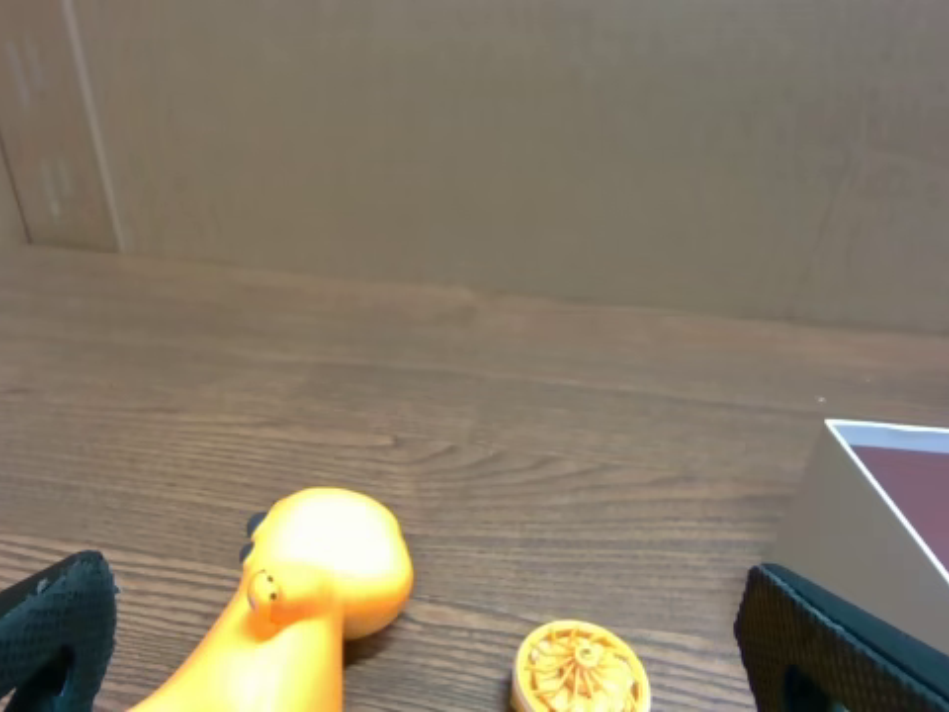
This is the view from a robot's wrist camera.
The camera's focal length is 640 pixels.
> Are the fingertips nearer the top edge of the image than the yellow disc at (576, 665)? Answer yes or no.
Yes.
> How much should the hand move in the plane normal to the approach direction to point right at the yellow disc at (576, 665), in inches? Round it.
It's 2 inches to the right and 6 inches down.
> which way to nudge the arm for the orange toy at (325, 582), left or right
Left!
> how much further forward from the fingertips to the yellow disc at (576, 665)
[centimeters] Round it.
The yellow disc at (576, 665) is 10 centimeters ahead.
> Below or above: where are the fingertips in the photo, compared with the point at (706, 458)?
In the photo, the fingertips are below the point at (706, 458).
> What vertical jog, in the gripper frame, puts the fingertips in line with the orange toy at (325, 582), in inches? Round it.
In the gripper's own frame, the vertical correction needed to align with the orange toy at (325, 582) is 4 inches down.
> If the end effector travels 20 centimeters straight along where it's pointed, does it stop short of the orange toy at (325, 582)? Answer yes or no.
No
